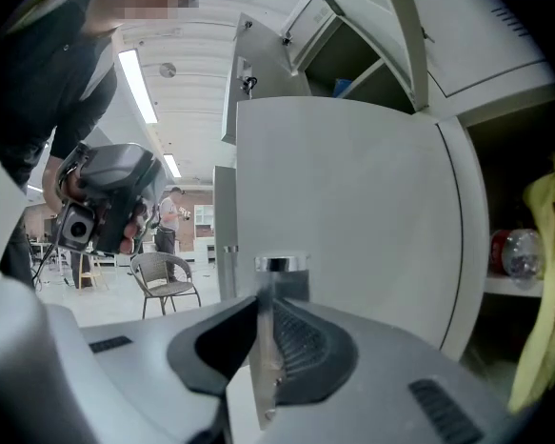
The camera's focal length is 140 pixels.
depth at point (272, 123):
12.3cm
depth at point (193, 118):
203.9cm
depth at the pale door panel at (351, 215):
11.1cm
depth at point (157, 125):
189.1cm
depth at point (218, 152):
329.2cm
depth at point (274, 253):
11.7cm
